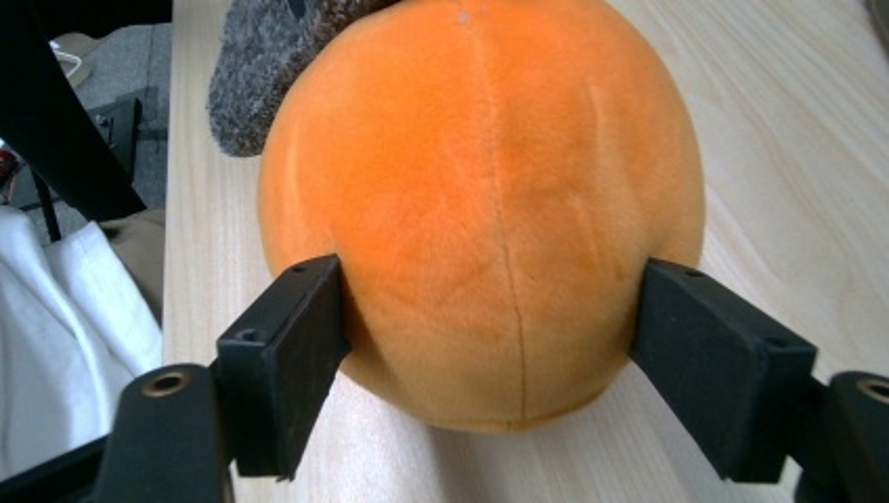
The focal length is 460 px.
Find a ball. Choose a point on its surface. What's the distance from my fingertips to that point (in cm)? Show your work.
Where the fingertips would meet: at (480, 278), depth ≈ 11.2 cm
Ball: at (483, 158), depth ≈ 7.8 cm
Forward = object depth - fingertip depth = 7.8 - 11.2 = -3.4 cm
Right of the fingertips ≈ -0.2 cm
Down from the fingertips ≈ -2.3 cm
Total distance = sqrt(forward^2 + right^2 + down^2) = sqrt((-3.4)^2 + (-0.2)^2 + (-2.3)^2) = 4.1 cm
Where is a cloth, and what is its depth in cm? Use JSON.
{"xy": [70, 340], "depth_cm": 25.2}
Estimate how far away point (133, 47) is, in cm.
143.3
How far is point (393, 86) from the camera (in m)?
0.084
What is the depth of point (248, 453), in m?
0.066
